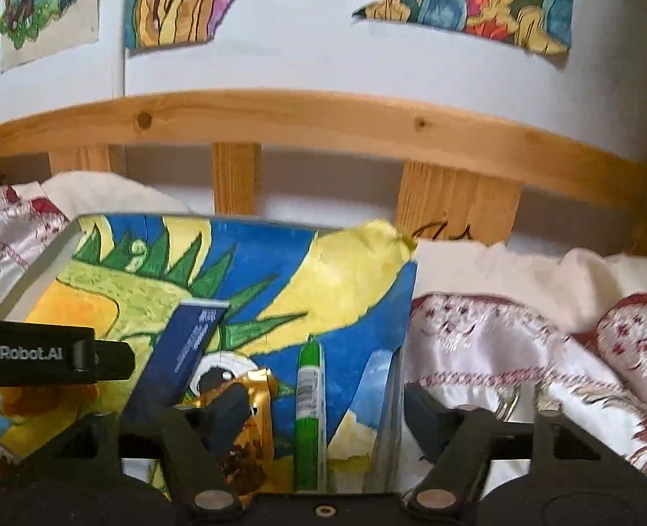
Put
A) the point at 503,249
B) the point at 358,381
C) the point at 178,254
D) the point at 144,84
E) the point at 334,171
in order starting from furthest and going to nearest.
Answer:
the point at 144,84 → the point at 334,171 → the point at 178,254 → the point at 503,249 → the point at 358,381

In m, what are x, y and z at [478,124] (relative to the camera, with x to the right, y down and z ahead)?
(0.138, -0.128, 0.306)

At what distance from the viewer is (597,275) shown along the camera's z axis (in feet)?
0.81

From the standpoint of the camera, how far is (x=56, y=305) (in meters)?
0.30

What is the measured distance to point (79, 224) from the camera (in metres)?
0.36

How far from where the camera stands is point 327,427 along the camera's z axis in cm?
21.0

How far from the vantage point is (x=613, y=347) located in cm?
18.8

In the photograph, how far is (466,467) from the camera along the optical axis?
6.1cm

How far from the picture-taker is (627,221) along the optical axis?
0.32 m

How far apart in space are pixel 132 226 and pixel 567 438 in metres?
0.39

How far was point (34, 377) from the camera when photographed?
9.5cm

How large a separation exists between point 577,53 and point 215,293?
0.46 meters

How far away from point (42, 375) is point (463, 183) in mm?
348

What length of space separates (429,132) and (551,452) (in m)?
0.31

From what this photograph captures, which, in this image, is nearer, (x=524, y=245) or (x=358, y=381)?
(x=358, y=381)

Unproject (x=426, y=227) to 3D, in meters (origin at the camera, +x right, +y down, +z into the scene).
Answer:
(0.101, -0.036, 0.362)

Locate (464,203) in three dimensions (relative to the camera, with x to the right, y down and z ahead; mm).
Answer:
(135, -59, 344)

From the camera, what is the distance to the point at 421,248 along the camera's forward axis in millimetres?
330

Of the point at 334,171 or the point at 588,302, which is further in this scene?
the point at 334,171

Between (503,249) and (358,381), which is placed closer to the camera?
(358,381)

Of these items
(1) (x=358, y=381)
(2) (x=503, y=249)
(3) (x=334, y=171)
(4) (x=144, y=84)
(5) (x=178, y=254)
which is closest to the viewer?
(1) (x=358, y=381)

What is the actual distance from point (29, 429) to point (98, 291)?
15.2 cm

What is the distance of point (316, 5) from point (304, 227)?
0.828 feet
